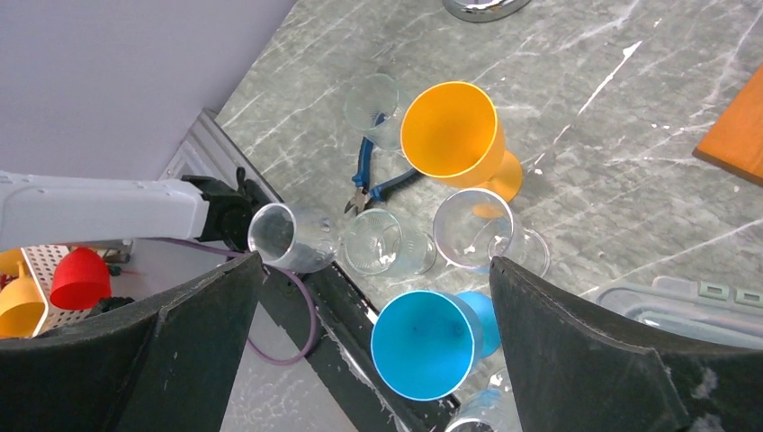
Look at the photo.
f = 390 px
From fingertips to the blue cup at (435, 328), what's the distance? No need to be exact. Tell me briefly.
About 259 millimetres straight-line.

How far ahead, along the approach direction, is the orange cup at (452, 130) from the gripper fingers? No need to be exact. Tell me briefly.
227 millimetres ahead.

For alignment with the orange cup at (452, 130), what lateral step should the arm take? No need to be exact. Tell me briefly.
Maybe 67 millimetres to the right.

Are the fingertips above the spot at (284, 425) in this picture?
Yes.

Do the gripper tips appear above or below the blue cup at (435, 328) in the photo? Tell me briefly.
The gripper tips appear above the blue cup at (435, 328) in the photo.

